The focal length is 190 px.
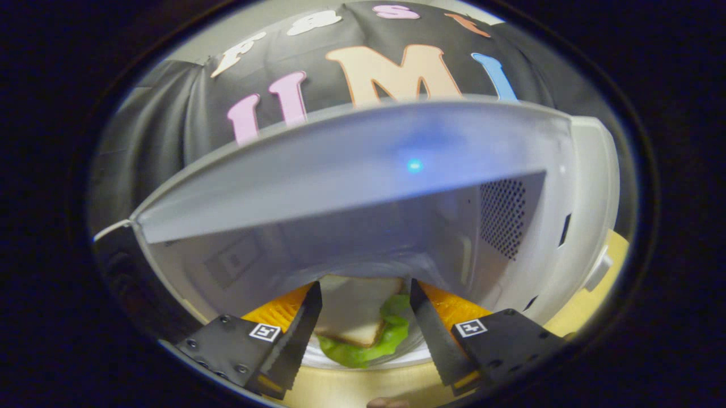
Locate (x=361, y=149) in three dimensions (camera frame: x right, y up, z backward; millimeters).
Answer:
(-1, 21, -56)

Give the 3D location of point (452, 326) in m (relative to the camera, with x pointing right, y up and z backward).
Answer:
(0.044, -0.067, -0.065)

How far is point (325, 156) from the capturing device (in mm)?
57

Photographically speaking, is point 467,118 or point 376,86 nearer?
point 467,118

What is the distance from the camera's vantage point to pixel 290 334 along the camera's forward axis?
0.061 meters

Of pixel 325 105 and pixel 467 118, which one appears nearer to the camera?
pixel 467 118

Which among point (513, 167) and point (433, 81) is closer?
point (513, 167)

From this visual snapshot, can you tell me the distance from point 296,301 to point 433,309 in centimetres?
8.7

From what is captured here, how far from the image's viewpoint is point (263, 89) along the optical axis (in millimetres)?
389

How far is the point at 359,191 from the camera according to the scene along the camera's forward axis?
0.061 metres

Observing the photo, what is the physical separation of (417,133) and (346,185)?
31mm

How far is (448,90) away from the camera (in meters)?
0.379

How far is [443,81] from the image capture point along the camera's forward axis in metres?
0.370

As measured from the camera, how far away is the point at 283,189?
61 millimetres

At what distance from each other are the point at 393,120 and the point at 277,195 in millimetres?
50

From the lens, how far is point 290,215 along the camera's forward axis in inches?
2.53

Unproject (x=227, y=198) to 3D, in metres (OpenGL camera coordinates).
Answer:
(-0.057, 0.004, -0.061)

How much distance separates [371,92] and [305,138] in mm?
475

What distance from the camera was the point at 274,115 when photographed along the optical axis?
418mm

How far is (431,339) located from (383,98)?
52.9 cm
